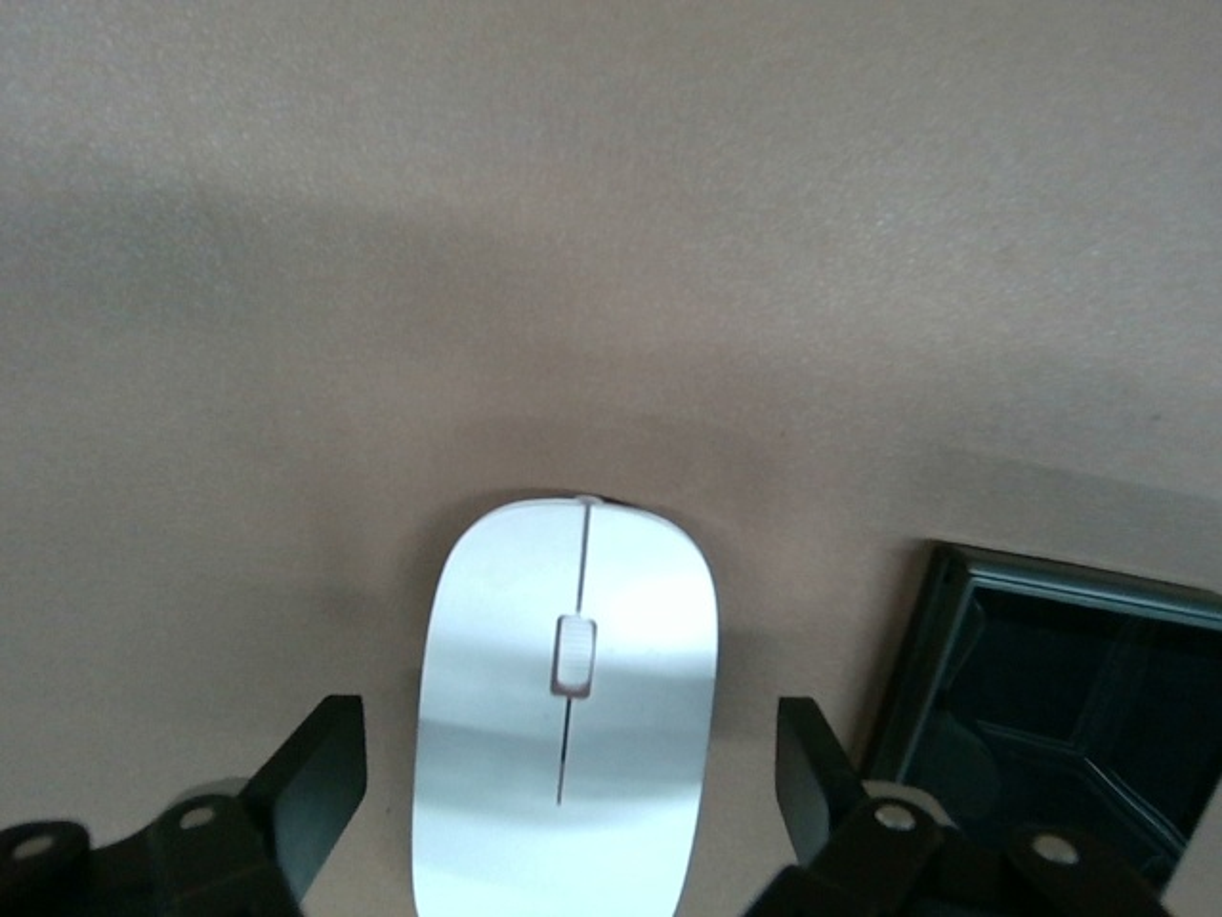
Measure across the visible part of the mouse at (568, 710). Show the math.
Actual size: about 5.7 cm
Endpoints: (421, 700), (710, 720)
Size in pixels = sqrt((710 - 421)^2 + (720 - 700)^2) = 290 px
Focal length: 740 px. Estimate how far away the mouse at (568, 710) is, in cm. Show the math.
Distance = focal length * actual size / size in pixels = 740 * 5.7 / 290 = 14.5 cm
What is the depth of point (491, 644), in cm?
14.1
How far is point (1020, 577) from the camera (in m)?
0.148
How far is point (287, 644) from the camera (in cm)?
15.5
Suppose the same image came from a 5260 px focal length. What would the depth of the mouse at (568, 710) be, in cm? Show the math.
Distance = focal length * actual size / size in pixels = 5260 * 5.7 / 290 = 103.4 cm
